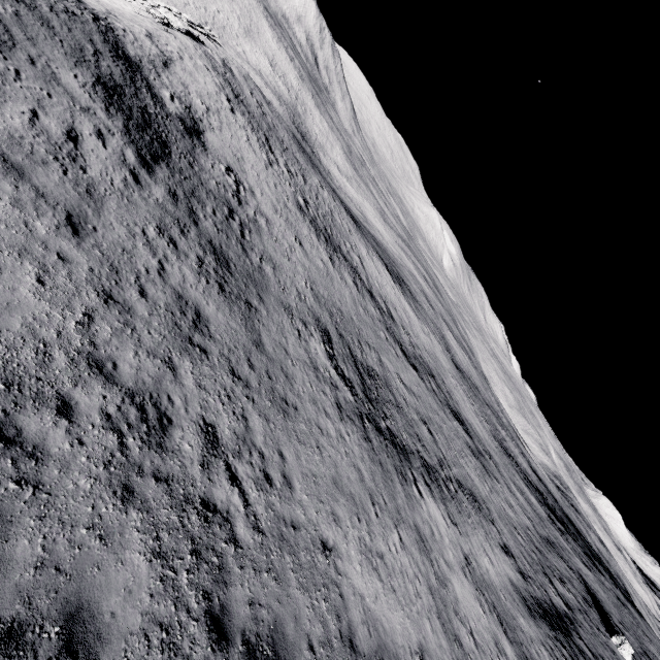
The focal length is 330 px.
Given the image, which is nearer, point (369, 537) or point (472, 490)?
point (369, 537)

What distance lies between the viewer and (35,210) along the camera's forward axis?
820cm

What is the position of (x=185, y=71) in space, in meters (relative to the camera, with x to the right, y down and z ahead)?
(-9.65, -17.20, 21.97)

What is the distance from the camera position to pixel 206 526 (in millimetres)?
7289

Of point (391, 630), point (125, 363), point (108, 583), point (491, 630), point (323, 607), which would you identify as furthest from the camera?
point (491, 630)

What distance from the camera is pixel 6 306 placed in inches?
259

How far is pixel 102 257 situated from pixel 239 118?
22804mm

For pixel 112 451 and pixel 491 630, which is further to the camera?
pixel 491 630

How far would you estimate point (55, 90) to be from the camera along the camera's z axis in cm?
1101

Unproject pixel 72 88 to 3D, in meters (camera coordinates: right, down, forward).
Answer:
(-9.19, -8.63, 11.78)

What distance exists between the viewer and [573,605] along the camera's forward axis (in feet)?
84.0

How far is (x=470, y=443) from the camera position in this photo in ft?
104

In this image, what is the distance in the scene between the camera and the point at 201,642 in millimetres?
5973

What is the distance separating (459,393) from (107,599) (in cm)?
4305

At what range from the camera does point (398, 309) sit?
39.5 m

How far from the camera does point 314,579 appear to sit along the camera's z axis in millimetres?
8727

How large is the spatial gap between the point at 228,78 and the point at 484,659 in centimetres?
4195

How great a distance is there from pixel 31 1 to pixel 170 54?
428 inches

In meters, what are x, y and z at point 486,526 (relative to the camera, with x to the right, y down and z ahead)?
(10.23, 12.86, 21.61)

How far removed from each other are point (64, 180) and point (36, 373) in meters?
6.27

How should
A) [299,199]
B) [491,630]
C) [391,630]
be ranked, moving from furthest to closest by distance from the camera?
1. [299,199]
2. [491,630]
3. [391,630]

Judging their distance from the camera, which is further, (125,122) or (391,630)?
(125,122)

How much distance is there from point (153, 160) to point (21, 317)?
9.68m
